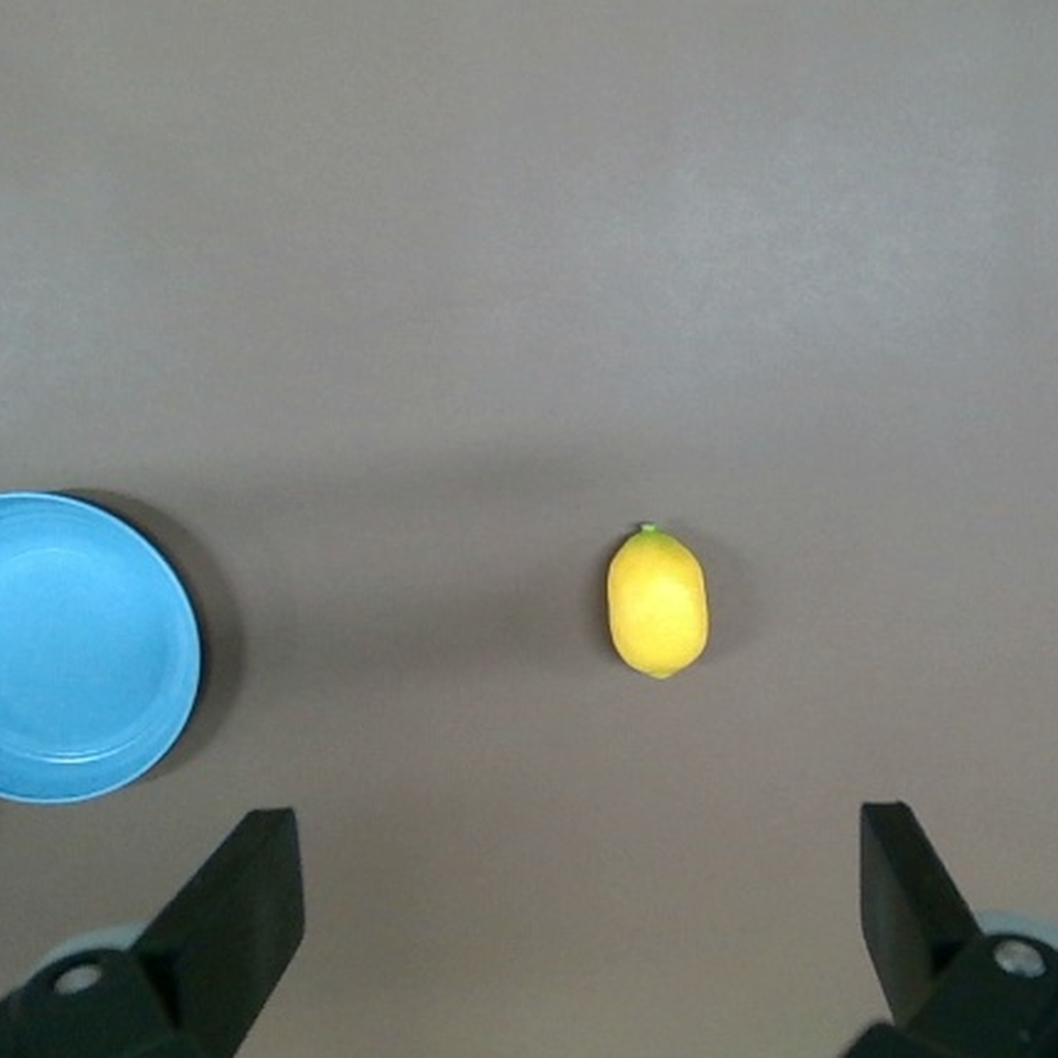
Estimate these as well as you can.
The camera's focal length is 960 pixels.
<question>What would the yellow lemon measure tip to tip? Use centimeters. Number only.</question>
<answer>8.9</answer>
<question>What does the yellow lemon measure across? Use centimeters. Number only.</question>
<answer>6.0</answer>
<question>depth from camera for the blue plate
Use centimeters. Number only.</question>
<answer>59.9</answer>
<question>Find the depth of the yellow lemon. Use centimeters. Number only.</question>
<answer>54.9</answer>
